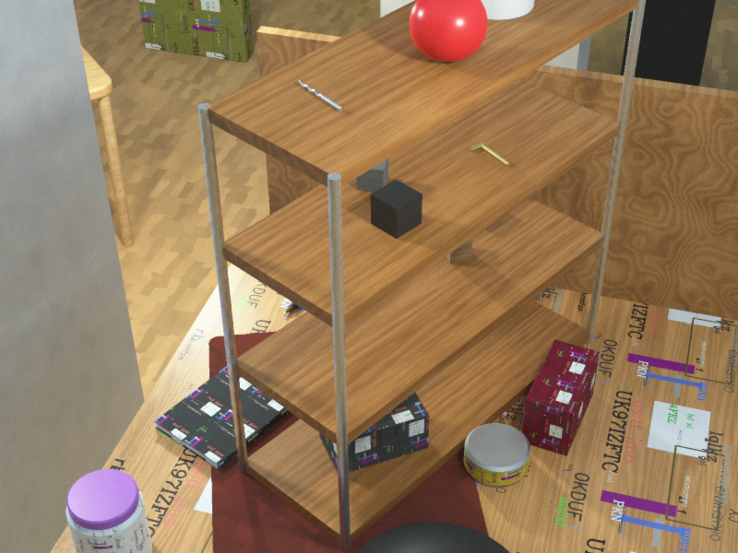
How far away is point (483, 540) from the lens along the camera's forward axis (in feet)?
4.716

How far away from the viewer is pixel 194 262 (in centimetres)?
291.0

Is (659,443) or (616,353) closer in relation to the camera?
(659,443)

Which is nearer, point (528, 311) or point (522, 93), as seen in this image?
point (522, 93)

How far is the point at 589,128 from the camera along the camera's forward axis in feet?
4.911

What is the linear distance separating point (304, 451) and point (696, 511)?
19.80 inches

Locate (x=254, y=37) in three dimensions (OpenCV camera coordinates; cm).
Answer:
(-36.8, -76.7, 380.7)

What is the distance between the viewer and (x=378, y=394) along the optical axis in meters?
1.384

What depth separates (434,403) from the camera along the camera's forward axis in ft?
5.313

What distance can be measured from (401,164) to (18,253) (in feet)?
2.149

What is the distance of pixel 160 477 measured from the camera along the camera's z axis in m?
1.543

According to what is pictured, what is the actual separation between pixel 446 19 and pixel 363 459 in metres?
0.588

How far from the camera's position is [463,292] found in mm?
1525

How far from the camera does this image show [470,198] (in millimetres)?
1381

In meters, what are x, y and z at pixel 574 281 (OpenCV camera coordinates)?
(0.340, 0.008, 1.965)

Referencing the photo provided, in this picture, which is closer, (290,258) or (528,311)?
(290,258)

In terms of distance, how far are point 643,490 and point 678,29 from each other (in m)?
1.668
